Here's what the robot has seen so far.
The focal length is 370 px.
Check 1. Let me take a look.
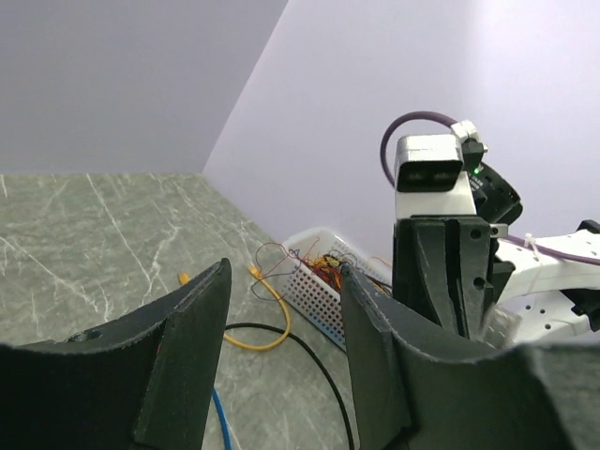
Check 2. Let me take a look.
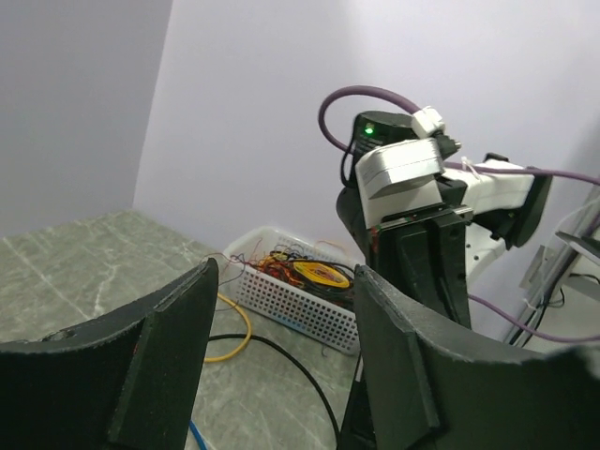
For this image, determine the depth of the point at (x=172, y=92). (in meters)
Roughly 0.920 m.
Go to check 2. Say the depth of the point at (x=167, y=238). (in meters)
Roughly 0.915 m from the viewpoint.
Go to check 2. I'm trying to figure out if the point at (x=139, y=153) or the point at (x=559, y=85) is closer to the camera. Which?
I'd say the point at (x=559, y=85).
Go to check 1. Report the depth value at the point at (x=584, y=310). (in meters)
0.486 m, roughly.
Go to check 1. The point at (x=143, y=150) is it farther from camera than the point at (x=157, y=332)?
yes
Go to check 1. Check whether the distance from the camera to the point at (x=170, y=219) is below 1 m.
yes
